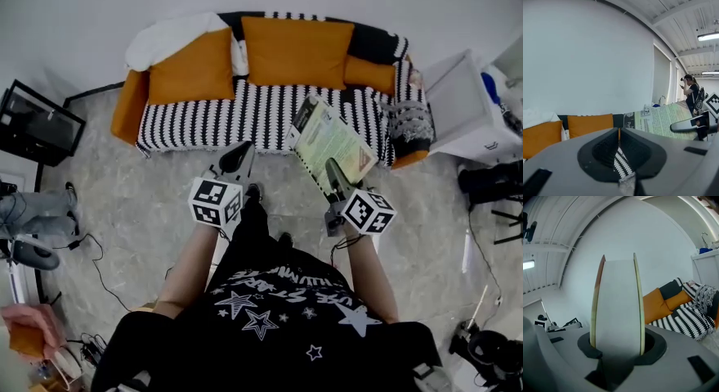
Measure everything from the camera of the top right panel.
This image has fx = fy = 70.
the book located at 663,121 z distance from camera: 21.9 centimeters
the spot at pixel 675,110 range from camera: 21.3 centimeters
measured depth of the spot at pixel 611,99: 103.1 centimeters
the spot at pixel 660,103 / the book located at 663,121 distance: 169.3 centimeters
depth reading for the spot at pixel 660,103: 168.7 centimeters
camera depth of the spot at pixel 588,101: 86.1 centimeters
depth reading for the spot at pixel 644,40: 130.2 centimeters
